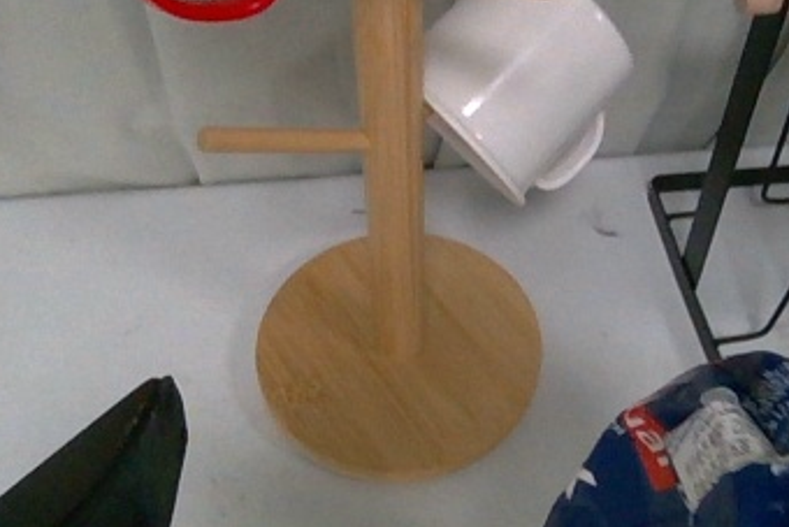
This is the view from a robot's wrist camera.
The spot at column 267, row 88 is 8 cm above the work surface.
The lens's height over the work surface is 36 cm.
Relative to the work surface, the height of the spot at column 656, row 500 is 15 cm.
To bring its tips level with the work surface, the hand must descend 27 cm.
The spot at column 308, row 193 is 0 cm above the work surface.
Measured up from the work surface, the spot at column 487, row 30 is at 16 cm.
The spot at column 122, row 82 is 9 cm above the work surface.
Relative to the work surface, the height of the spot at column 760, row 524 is 21 cm.
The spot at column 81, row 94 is 8 cm above the work surface.
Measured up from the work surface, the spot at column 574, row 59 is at 16 cm.
